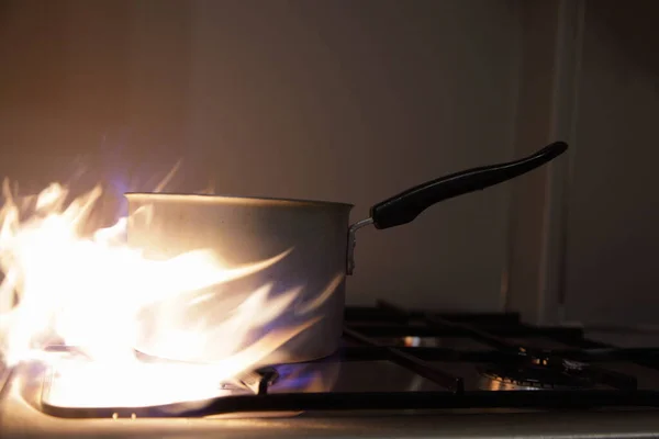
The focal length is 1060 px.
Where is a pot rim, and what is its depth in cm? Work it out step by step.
Location: (232, 199)
Endpoints: (124, 194), (353, 205)
Size in the image = sqrt((353 - 124)^2 + (205 - 194)^2) = 229 px
True size: about 16.9 cm
Distance = focal length * true size / size in the image = 1060 * 16.9 / 229 = 78.2 cm
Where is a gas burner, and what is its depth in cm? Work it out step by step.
Location: (538, 375)
Endpoints: (479, 371), (589, 375)
Size in the image = sqrt((589 - 479)^2 + (375 - 371)^2) = 110 px
True size: about 8.7 cm
Distance = focal length * true size / size in the image = 1060 * 8.7 / 110 = 83.8 cm
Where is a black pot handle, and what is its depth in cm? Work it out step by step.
Location: (456, 188)
Endpoints: (370, 216), (566, 146)
Size in the image = sqrt((566 - 370)^2 + (216 - 146)^2) = 208 px
True size: about 16.9 cm
Distance = focal length * true size / size in the image = 1060 * 16.9 / 208 = 86.1 cm
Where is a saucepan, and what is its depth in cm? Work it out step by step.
Location: (294, 260)
Endpoints: (140, 319), (565, 148)
Size in the image = sqrt((565 - 140)^2 + (319 - 148)^2) = 458 px
True size: about 34.5 cm
Distance = focal length * true size / size in the image = 1060 * 34.5 / 458 = 79.8 cm
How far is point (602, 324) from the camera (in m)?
1.14
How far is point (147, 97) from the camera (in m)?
1.02
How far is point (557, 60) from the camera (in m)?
1.10
